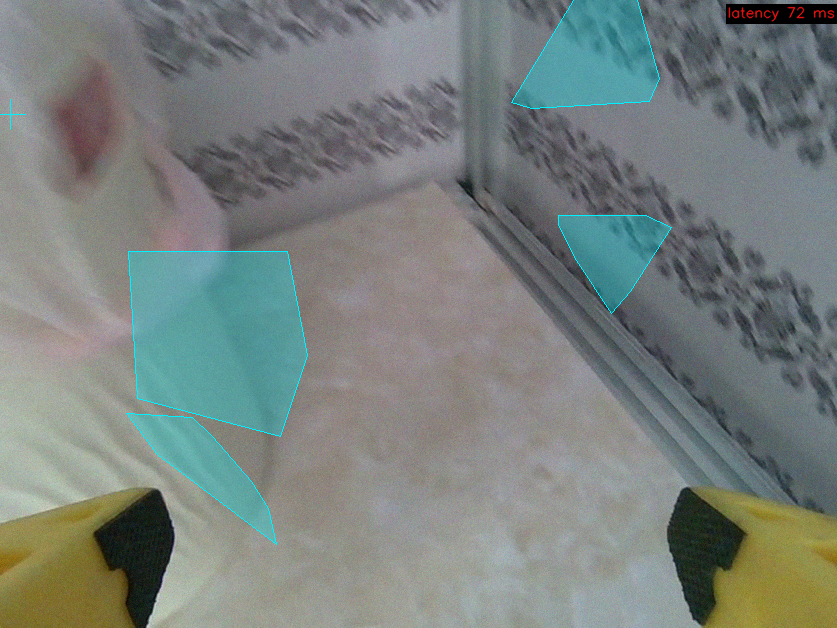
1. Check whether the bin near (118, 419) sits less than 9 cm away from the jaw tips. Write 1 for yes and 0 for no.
0
